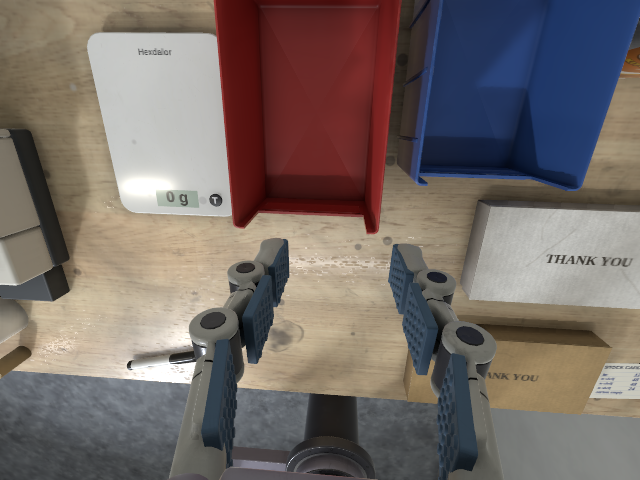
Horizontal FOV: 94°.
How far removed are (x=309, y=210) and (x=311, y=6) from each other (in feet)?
0.75

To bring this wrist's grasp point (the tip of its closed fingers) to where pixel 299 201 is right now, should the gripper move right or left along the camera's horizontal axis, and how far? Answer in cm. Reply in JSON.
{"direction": "left", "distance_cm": 3.7}

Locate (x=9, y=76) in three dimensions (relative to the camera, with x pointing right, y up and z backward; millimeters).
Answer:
(-407, 214, -388)

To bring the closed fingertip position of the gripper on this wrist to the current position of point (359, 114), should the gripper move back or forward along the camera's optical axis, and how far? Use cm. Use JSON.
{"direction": "forward", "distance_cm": 23.3}

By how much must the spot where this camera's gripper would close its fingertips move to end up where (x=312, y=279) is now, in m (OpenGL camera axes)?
(-0.021, -0.044, -0.326)

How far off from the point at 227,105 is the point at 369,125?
0.18m

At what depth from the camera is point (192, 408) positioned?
7.4cm

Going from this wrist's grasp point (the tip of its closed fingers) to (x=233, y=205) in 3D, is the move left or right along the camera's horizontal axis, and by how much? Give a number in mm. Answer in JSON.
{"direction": "left", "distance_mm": 96}

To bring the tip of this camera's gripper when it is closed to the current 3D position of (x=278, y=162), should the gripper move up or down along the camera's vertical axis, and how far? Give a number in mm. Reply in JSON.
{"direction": "up", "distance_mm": 122}

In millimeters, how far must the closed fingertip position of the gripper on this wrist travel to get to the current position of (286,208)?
237

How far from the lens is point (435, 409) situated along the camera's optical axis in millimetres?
1670

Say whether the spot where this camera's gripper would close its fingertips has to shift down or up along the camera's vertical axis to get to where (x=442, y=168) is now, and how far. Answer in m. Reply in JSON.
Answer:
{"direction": "up", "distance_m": 0.104}

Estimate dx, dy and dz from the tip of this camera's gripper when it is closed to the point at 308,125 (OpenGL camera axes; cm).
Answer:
(-2.4, 16.5, -24.2)

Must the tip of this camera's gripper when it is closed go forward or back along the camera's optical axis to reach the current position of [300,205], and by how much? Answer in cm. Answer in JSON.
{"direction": "forward", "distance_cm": 24.0}

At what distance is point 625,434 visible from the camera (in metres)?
0.71

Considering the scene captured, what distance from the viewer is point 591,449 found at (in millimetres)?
795

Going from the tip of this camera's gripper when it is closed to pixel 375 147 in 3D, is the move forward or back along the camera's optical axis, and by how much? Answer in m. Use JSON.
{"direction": "forward", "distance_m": 0.185}

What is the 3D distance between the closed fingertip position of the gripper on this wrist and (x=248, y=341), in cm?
5.3

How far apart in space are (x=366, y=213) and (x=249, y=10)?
0.824 ft

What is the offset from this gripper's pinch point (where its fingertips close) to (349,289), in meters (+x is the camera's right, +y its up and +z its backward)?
(0.038, -0.060, -0.328)
